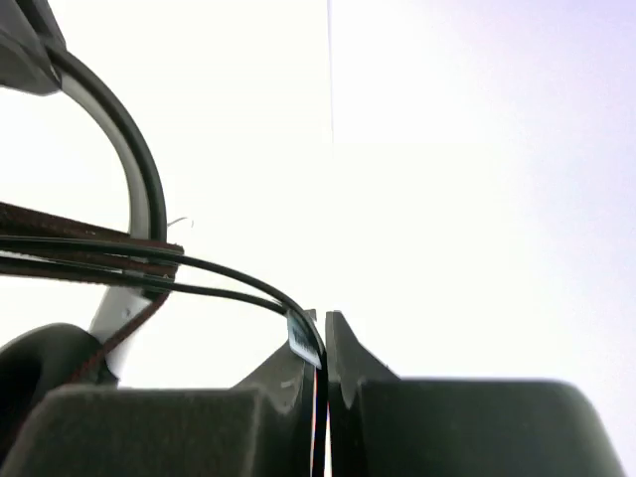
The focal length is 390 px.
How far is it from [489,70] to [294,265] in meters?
0.399

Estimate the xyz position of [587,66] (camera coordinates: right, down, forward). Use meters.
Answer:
(0.335, -0.222, 0.489)

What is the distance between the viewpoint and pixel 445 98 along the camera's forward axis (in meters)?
0.581

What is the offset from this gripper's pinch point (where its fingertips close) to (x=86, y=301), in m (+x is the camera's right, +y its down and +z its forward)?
(-0.207, 0.030, 0.195)

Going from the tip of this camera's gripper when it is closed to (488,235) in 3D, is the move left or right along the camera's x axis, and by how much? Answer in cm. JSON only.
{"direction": "right", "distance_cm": 25.5}

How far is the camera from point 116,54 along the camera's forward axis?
348 millimetres

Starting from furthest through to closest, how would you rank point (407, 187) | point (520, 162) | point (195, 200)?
point (407, 187) > point (520, 162) > point (195, 200)

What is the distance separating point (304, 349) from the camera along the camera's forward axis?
3.84 inches

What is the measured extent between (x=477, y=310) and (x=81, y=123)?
584 millimetres

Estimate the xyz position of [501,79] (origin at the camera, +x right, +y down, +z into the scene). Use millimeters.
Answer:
(249, -225, 540)

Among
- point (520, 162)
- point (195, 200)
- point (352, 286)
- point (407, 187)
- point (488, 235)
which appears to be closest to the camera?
point (195, 200)

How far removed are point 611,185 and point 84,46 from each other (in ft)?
2.002

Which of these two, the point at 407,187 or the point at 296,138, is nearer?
the point at 296,138

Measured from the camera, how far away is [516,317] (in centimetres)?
60.0

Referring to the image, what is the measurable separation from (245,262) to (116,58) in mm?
270

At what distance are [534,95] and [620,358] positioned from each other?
384 millimetres

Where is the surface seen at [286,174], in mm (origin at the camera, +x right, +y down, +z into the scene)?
(-53, -98, 576)

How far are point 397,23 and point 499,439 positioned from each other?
667mm

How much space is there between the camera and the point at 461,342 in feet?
2.146

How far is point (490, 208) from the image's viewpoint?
584 mm

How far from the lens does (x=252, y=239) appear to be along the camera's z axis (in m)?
0.525

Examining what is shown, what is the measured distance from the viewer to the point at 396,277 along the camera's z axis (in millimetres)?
687

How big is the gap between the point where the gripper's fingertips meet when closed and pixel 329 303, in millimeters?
574

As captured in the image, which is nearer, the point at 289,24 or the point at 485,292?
the point at 289,24

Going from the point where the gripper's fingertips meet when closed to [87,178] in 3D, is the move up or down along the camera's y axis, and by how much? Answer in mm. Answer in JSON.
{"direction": "up", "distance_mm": 78}

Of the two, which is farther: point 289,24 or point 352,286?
point 352,286

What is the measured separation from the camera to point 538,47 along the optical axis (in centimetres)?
51.0
